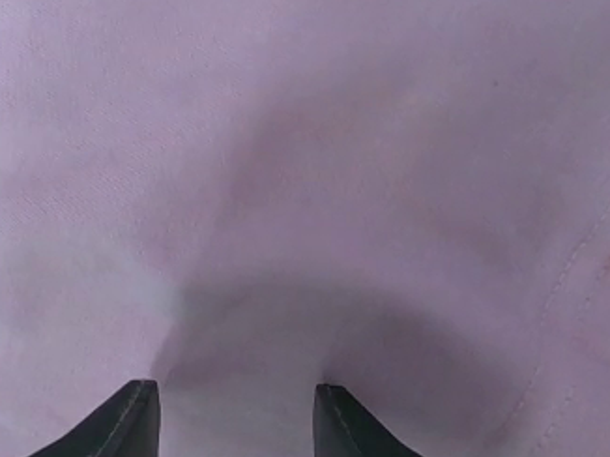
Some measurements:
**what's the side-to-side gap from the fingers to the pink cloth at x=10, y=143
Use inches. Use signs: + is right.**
-1.8

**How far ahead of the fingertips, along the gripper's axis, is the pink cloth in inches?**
1.6

